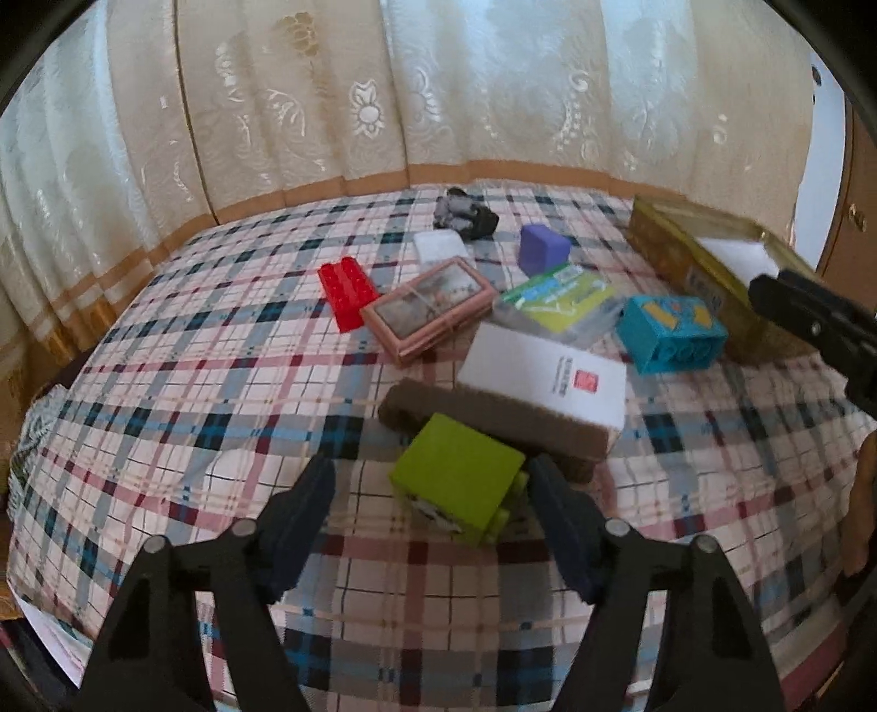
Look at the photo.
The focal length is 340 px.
Find the purple block. Give the pixel, then the depth in m.
543,250, 0.208 m
